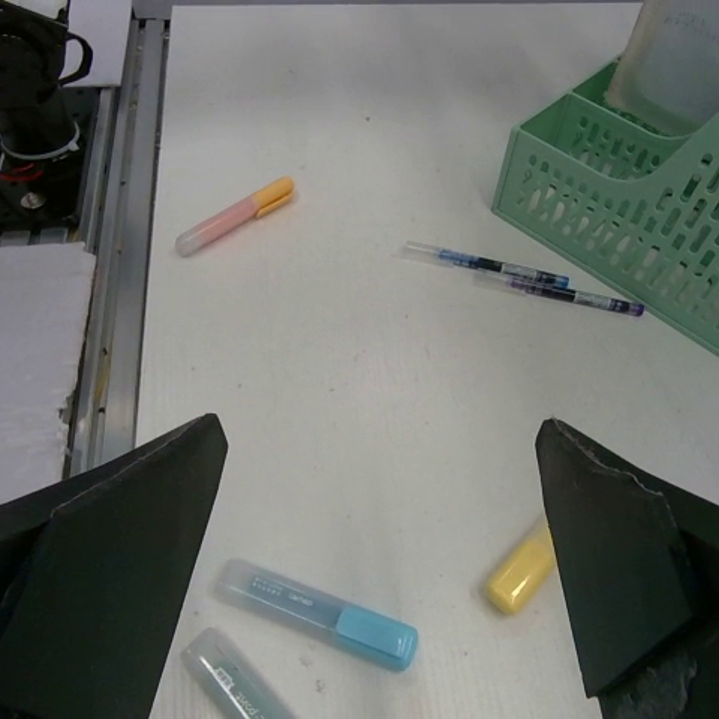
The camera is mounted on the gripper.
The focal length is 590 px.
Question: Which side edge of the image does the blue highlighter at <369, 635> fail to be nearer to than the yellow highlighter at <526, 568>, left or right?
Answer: Right.

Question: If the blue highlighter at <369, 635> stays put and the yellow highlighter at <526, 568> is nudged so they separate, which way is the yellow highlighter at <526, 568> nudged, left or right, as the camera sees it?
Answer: Right.

